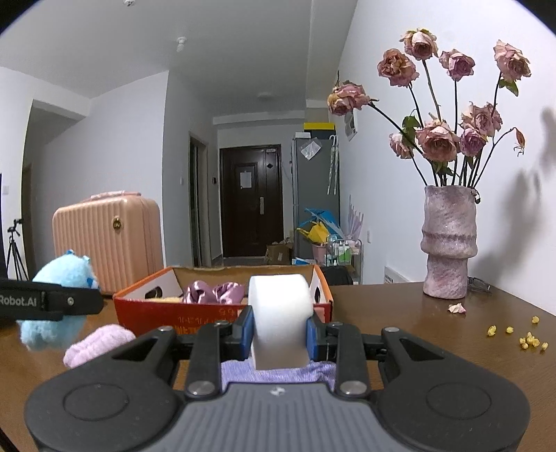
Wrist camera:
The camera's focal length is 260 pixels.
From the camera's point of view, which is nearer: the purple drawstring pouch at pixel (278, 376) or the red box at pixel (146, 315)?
the purple drawstring pouch

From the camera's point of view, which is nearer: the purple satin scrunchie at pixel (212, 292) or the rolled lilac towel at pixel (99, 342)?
the rolled lilac towel

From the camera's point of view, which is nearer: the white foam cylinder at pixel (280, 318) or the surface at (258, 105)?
the white foam cylinder at pixel (280, 318)

